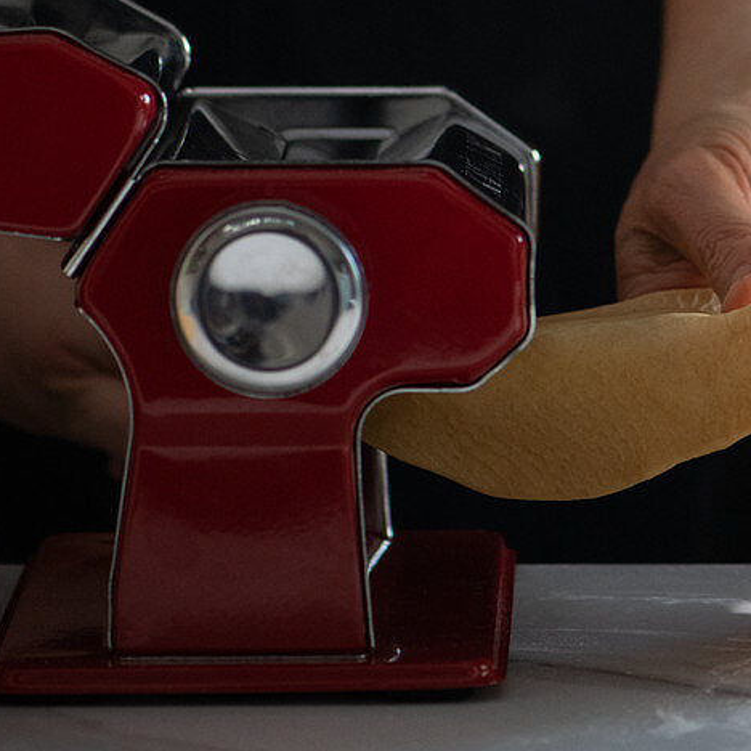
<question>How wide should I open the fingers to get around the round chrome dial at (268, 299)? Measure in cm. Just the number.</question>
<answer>7.0</answer>
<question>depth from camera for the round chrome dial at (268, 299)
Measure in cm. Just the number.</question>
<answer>89.1</answer>
